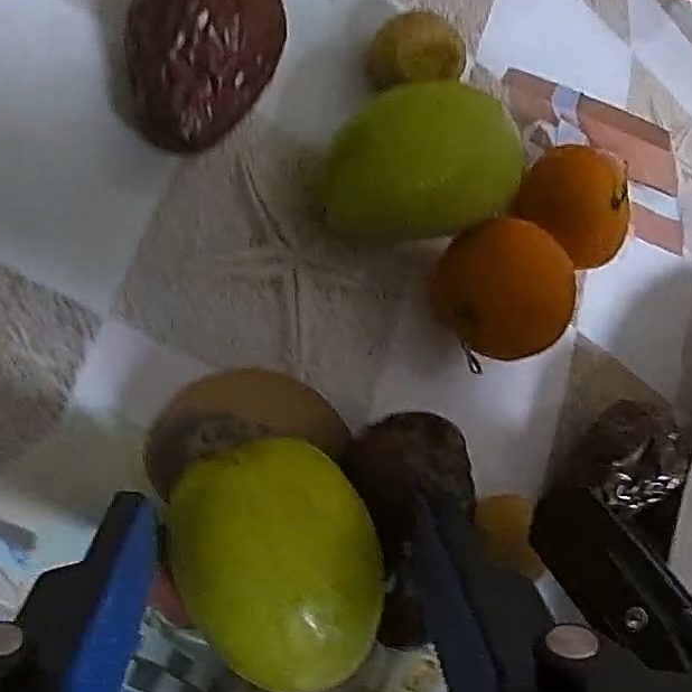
The true width of the green mango at x=427, y=158 is 3.5 centimeters.
The green mango at x=427, y=158 lies at a distance from the dark wrinkled fruit at x=203, y=22 of about 5.5 centimeters.
